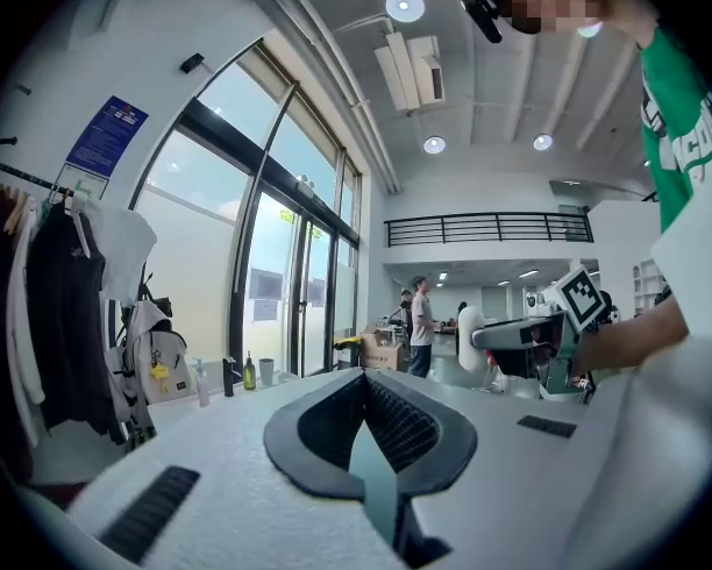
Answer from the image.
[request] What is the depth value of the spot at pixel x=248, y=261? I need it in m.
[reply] 1.55 m
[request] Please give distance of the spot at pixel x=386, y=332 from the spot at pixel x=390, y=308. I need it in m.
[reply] 2.11 m
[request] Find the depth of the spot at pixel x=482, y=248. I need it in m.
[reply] 3.81 m
